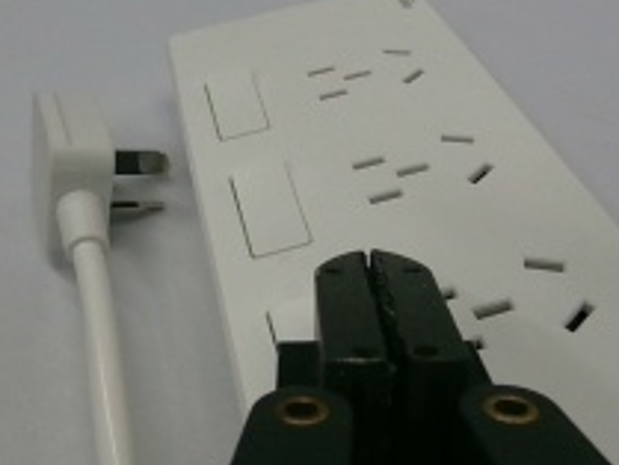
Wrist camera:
How much distance separates the camera from the surface at (502,309)? Round it. 12 centimeters
How much depth separates the surface at (590,241) from the surface at (25,99)? Round it. 11 centimeters
Measured from the camera, is the surface at (537,377) farther than the surface at (504,229)? No
i need the depth for the surface at (510,19)
Round it. 24 centimeters
Say how far the surface at (202,442) is from the surface at (502,309). Round it. 7 centimeters
Please give distance of the surface at (537,377) from the surface at (25,99). Round it. 21 centimeters
Find out if the surface at (202,442) is farther than 6 centimeters from the camera Yes
